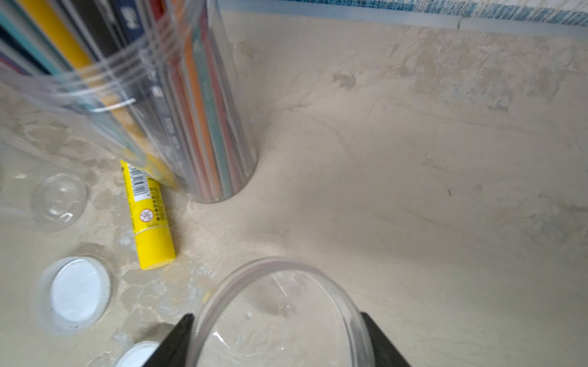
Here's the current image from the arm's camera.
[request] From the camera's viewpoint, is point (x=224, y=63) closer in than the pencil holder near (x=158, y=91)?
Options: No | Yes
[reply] No
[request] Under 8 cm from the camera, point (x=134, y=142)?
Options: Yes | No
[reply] No
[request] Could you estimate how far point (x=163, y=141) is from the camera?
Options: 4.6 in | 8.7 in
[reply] 4.6 in
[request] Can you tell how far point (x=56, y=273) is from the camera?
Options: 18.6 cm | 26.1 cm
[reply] 18.6 cm
